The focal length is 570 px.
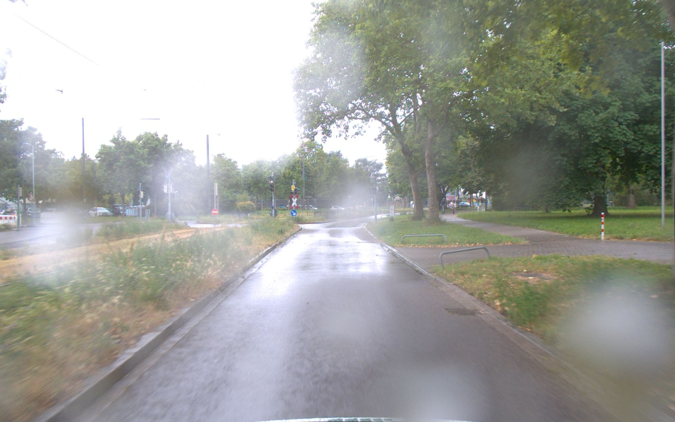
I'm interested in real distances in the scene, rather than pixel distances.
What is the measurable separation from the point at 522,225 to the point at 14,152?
107 feet

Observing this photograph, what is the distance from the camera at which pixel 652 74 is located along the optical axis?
123 feet

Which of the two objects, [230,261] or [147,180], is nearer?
[230,261]

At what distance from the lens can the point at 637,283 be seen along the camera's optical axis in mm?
8646

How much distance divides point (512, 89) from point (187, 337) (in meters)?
21.7

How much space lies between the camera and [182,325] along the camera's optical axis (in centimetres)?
730

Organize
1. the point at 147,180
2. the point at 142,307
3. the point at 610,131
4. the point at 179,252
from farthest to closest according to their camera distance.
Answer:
the point at 147,180 → the point at 610,131 → the point at 179,252 → the point at 142,307

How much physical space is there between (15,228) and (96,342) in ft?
141

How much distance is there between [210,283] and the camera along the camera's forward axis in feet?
30.5

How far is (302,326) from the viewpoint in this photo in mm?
7268

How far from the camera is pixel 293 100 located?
35493 millimetres

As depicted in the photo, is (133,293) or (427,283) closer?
(133,293)

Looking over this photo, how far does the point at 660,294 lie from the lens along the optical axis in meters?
7.78

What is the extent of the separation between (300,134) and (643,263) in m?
28.2

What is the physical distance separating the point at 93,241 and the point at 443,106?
1733cm

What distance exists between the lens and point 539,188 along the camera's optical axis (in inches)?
1368

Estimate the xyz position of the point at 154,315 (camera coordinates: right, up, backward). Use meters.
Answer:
(-2.29, -1.25, -6.88)

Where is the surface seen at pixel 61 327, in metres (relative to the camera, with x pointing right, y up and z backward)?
(-2.47, -1.00, -4.98)

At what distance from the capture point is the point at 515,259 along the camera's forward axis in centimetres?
1470

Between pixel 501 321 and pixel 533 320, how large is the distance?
0.52m

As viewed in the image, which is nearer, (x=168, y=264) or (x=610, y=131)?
(x=168, y=264)

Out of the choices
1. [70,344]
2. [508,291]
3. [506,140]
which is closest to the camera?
[70,344]

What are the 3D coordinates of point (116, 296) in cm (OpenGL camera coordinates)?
(-285, -106, -712)
